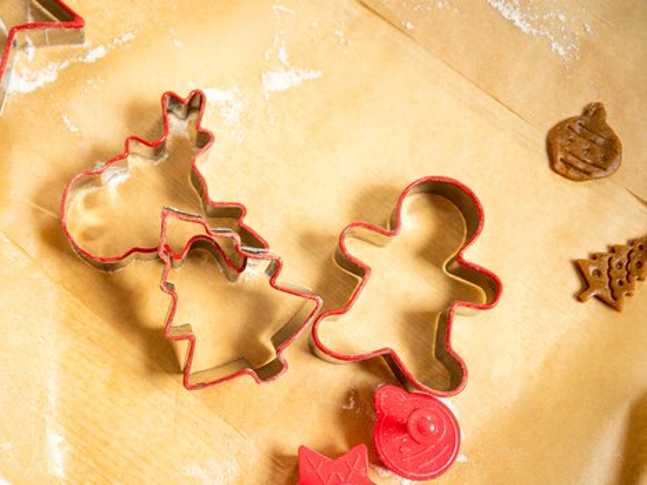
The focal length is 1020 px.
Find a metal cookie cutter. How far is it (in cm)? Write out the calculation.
Position in the image: (450, 267)
Edges: (397, 378), (450, 179)
Apparent size = sqrt((450 - 397)^2 + (378 - 179)^2) = 206 px
Physical size ≈ 9.0 cm
Distance from the camera = focal length * physical size / apparent size = 1020 * 9.0 / 206 = 44.6 cm
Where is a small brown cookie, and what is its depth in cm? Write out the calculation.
Position in the image: (584, 146)
Edges: (560, 174), (604, 108)
Apparent size = sqrt((604 - 560)^2 + (174 - 108)^2) = 79 px
Physical size ≈ 3.7 cm
Distance from the camera = focal length * physical size / apparent size = 1020 * 3.7 / 79 = 47.8 cm
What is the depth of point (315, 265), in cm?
45.2
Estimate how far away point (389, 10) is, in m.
0.483
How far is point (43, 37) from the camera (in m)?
0.461
